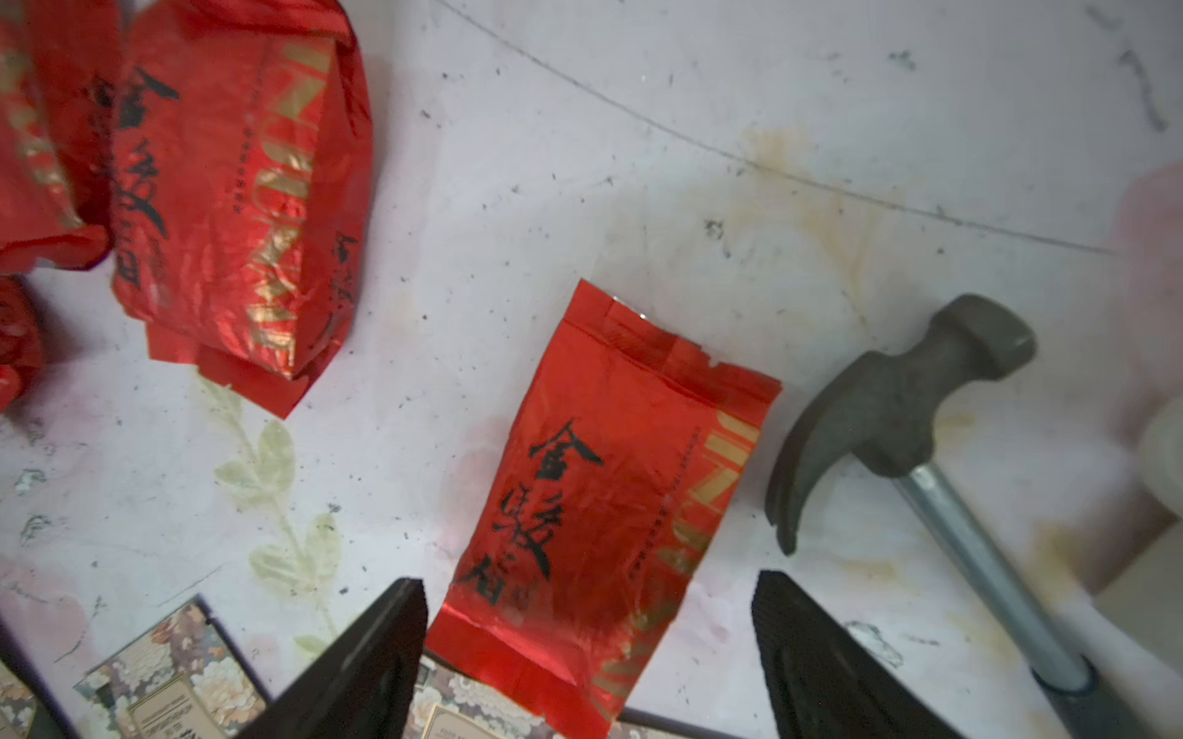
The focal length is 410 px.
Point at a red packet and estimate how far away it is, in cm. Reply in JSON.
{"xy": [634, 435], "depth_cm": 9.4}
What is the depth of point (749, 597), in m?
0.118
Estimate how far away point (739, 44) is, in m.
0.097
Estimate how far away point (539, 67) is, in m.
0.105
